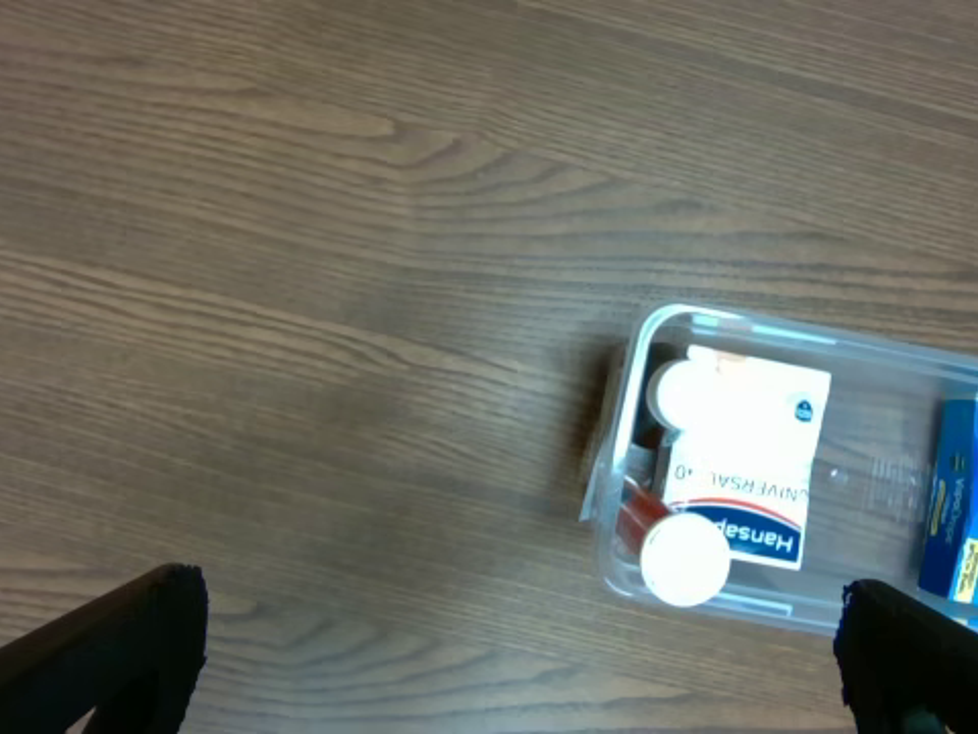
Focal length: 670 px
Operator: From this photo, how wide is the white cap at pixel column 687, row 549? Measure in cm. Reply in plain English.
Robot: My estimate is 3.3 cm.
